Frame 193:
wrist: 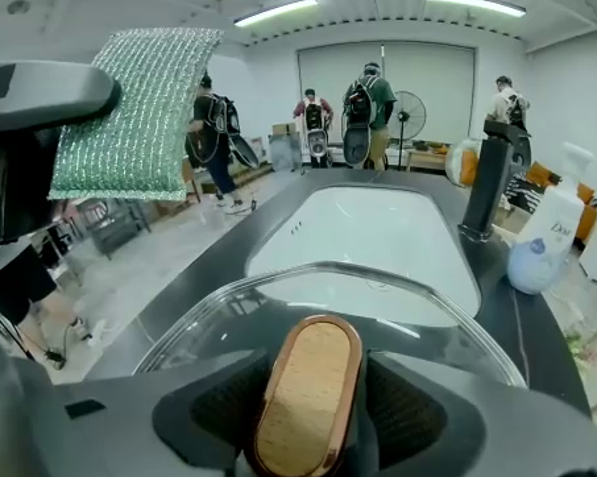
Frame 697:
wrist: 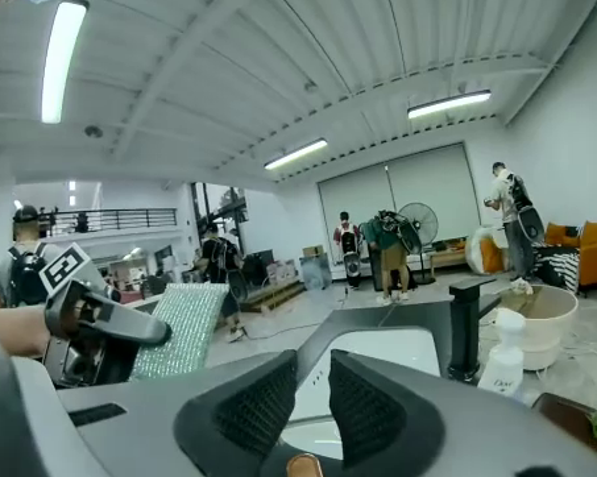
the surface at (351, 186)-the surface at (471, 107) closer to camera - The surface at (471, 107)
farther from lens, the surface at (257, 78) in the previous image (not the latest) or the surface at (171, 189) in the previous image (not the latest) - The surface at (257, 78) in the previous image (not the latest)
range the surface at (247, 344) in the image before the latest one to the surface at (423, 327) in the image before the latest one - 15.4 cm
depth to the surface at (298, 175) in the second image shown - 490.1 cm
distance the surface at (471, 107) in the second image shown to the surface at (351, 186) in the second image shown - 290.5 cm
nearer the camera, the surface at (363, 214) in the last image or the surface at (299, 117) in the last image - The surface at (299, 117) in the last image
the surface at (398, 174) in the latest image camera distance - 387.2 cm
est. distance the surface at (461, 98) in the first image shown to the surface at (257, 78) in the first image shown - 398.3 cm
